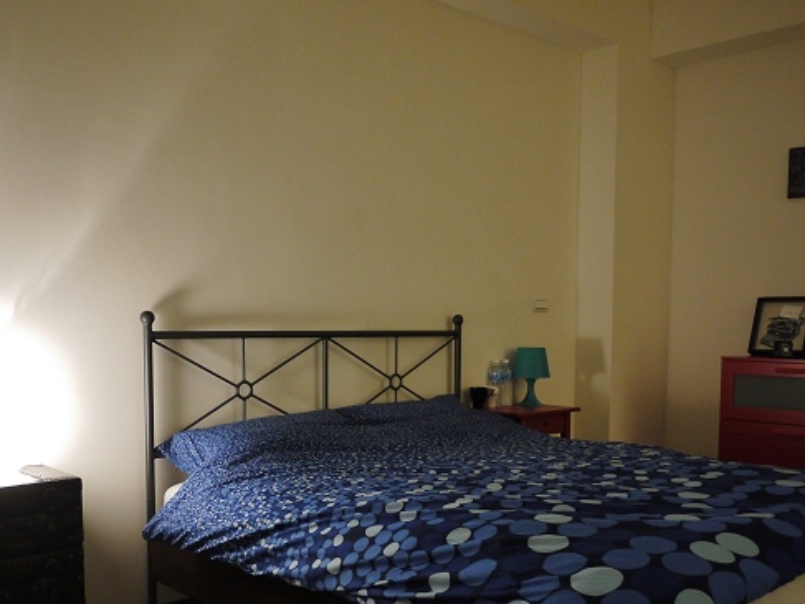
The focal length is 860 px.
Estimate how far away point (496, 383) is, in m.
4.192
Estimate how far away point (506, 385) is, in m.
4.253
